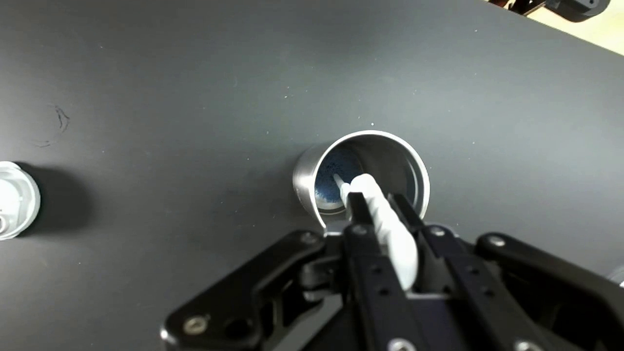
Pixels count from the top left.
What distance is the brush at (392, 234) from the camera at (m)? 0.136 m.
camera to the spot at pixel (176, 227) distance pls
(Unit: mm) 465 mm.
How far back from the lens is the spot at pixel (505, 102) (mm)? 497 mm.
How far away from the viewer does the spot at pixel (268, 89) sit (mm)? 467 mm.
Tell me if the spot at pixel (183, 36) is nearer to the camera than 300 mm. No.
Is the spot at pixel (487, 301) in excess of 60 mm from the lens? Yes.
